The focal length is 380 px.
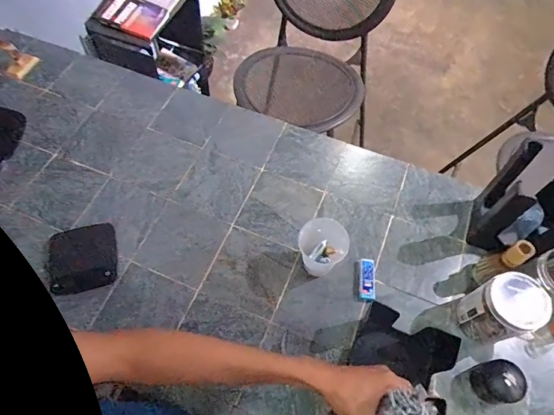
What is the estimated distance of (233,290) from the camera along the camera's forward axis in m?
0.718

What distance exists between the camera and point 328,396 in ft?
1.590

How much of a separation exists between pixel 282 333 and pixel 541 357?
1.516 ft

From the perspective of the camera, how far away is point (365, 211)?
2.652 ft

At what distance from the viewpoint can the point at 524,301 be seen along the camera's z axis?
23.39 inches

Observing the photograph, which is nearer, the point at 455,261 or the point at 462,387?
the point at 462,387

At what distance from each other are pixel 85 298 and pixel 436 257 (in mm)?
684

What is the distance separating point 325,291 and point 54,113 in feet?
2.555

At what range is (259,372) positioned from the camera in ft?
1.652

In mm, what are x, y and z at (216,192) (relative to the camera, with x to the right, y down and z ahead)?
(-132, -33, 819)

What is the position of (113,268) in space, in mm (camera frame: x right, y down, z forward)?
(-319, 119, 740)

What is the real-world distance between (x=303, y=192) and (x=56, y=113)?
0.641 m

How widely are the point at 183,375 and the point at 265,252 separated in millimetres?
312

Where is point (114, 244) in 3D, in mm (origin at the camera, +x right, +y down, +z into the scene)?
(-328, 75, 767)

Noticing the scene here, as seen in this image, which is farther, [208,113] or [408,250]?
[208,113]

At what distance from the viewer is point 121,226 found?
0.784 metres

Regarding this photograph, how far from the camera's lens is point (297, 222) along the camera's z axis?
790 millimetres

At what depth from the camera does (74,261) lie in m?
0.745

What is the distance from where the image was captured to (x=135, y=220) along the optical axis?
2.595 feet

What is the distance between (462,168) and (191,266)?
1276mm

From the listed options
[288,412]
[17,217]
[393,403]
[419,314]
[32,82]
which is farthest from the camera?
[32,82]

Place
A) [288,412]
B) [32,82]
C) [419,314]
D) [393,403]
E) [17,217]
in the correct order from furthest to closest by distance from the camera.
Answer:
1. [32,82]
2. [17,217]
3. [419,314]
4. [288,412]
5. [393,403]

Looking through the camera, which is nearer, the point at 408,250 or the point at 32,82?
the point at 408,250
